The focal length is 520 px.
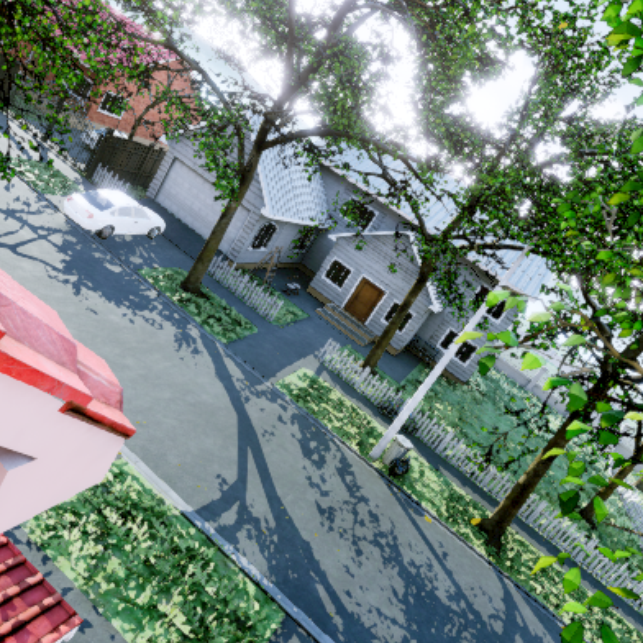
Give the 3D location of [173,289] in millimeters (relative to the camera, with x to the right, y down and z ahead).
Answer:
(-5614, -1250, 19900)

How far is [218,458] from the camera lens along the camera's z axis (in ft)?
42.6

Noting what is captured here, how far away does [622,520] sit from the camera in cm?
2530

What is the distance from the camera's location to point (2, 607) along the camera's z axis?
3.87m

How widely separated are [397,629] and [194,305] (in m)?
12.6

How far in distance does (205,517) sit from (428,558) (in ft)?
21.7

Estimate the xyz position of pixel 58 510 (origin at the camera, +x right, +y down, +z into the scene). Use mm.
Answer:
(-4506, 3226, 9148)

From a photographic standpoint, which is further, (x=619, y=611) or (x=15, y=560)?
(x=619, y=611)

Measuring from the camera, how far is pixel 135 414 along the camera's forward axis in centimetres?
1265

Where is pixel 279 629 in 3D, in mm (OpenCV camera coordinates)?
(-759, 5595, 9785)

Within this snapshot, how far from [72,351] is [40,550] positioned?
859cm

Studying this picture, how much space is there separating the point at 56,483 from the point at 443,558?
1501 centimetres

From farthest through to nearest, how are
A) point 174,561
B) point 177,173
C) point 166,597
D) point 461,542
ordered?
point 177,173 > point 461,542 > point 174,561 > point 166,597

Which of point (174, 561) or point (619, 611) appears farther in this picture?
point (619, 611)

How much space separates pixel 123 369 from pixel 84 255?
6.45 meters

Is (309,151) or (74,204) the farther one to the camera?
(74,204)

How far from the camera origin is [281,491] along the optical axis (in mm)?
13243

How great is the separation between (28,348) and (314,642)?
10.5 m

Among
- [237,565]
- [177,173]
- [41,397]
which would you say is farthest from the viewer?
[177,173]

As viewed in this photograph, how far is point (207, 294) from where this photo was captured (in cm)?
2118

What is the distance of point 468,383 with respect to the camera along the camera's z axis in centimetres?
3162

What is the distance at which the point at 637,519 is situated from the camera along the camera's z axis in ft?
85.3

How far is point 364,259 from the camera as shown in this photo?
27.6m
